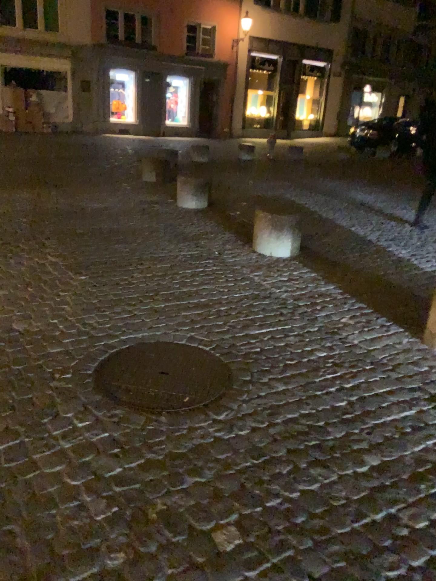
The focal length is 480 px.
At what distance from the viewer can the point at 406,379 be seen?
2.71 m

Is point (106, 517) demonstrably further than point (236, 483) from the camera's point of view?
No

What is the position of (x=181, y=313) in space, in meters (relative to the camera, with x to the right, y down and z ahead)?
(-0.25, 0.20, 3.31)

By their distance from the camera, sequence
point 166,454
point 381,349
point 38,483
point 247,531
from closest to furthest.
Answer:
1. point 247,531
2. point 38,483
3. point 166,454
4. point 381,349

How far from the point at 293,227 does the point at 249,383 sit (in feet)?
8.70

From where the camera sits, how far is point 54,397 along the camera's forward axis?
2295 mm

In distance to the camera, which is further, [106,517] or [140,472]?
[140,472]

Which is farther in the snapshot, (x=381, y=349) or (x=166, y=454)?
(x=381, y=349)

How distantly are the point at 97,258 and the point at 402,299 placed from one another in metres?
2.61

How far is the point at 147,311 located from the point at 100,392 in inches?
40.2

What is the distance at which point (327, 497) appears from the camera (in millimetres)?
1811

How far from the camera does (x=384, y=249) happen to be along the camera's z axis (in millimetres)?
4969

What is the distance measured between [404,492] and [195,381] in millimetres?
1103

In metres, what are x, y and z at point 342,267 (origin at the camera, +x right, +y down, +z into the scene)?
(1.18, -0.15, 4.48)

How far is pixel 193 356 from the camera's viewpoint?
2.74 m

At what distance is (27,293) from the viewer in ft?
11.3

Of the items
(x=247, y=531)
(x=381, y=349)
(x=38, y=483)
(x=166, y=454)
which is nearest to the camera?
(x=247, y=531)

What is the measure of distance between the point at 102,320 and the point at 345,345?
1.58m

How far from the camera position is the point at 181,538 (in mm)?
1588

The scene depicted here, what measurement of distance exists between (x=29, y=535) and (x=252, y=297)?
2.42 meters

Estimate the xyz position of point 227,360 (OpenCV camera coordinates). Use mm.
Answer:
(57, 440, 2730)

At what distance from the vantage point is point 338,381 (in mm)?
2627

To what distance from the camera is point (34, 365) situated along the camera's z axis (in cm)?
255
